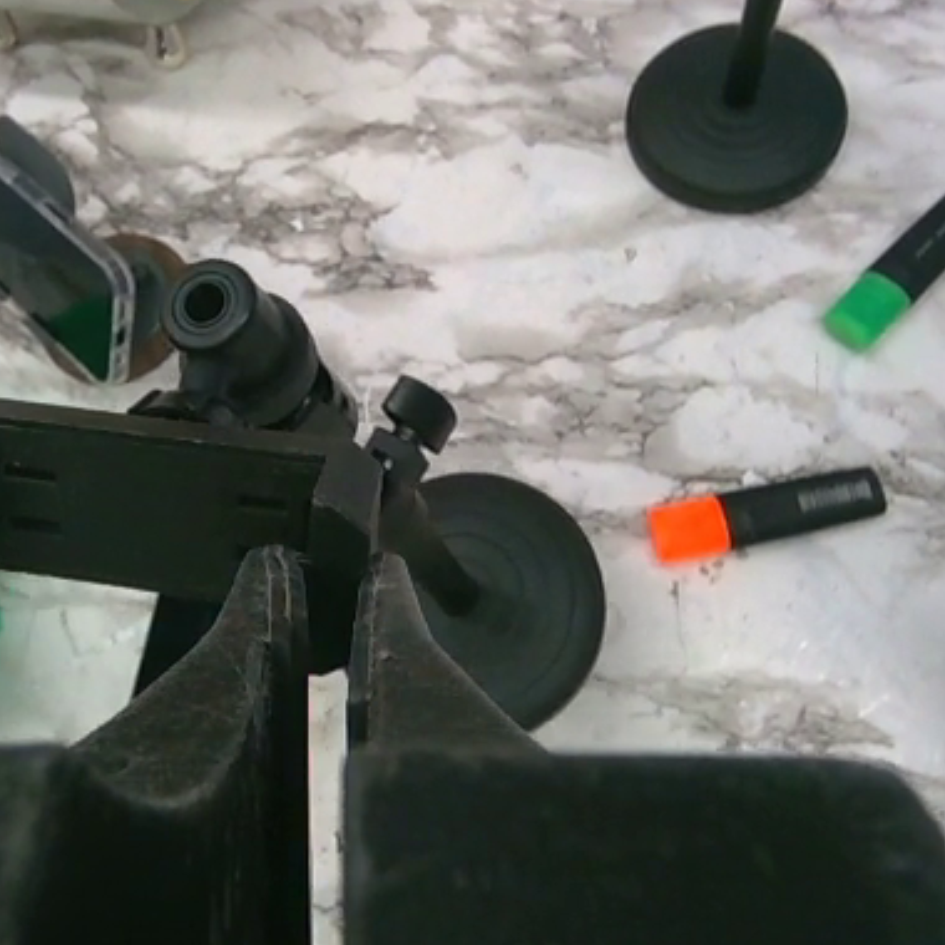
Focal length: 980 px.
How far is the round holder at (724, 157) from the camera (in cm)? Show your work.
Physical span ~ 11.0 cm
Edges: (627, 119), (846, 119)
Span in pixels = 846 - 627 = 219 px
Distance from the camera = focal length * physical span / span in pixels = 980 * 11.0 / 219 = 49.2 cm
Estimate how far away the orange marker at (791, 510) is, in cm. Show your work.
Physical span ~ 10.5 cm
Edges: (653, 538), (882, 492)
Span in pixels = sqrt((882 - 653)**2 + (538 - 492)**2) = 234 px
Distance from the camera = focal length * physical span / span in pixels = 980 * 10.5 / 234 = 44.0 cm
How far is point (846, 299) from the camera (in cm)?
47.2
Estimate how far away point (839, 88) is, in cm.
50.4
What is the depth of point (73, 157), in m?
0.604
